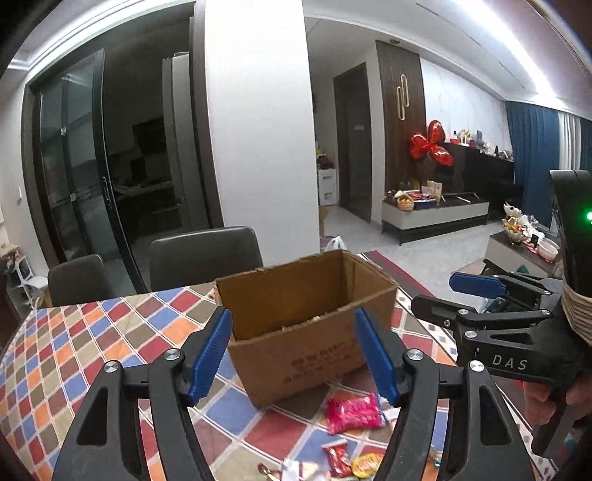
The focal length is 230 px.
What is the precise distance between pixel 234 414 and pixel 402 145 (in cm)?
263.2

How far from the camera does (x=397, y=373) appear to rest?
0.225 feet

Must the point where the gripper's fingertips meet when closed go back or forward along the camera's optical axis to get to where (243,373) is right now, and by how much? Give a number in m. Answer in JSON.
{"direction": "forward", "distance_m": 0.101}

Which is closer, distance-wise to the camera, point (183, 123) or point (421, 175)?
point (183, 123)

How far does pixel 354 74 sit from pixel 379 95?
683mm

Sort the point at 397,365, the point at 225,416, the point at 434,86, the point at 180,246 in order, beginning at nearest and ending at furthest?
the point at 397,365
the point at 225,416
the point at 180,246
the point at 434,86

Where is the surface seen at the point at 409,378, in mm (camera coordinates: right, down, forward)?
(43, 47, 67)

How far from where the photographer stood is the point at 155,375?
2.45 inches

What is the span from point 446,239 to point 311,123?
6.822 feet

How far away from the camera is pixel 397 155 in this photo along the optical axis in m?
2.14

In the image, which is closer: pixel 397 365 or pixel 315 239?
pixel 397 365

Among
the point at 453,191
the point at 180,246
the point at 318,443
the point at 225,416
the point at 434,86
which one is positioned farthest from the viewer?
the point at 453,191

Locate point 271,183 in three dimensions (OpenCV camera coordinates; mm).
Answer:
(-125, -389, 1260)

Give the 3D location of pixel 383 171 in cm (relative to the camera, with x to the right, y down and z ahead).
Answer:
(98.6, -88.3, 226.1)

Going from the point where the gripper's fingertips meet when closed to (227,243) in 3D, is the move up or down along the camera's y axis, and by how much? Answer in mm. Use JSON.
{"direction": "up", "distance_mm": 58}

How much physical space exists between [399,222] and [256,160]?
160.8cm

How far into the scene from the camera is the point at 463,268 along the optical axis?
1.70 metres

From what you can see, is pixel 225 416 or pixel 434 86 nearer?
pixel 225 416

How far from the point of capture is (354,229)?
264.4 centimetres

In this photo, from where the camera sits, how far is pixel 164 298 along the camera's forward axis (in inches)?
20.94

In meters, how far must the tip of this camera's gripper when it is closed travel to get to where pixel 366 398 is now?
0.24

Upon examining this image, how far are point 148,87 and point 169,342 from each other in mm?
2119

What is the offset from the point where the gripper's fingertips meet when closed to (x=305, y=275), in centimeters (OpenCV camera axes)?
(2.0, 0.5, 25.5)

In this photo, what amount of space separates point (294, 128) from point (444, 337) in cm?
121.1

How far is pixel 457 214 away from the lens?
2.26 meters

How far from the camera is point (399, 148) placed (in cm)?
210.8

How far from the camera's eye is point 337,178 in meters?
3.42
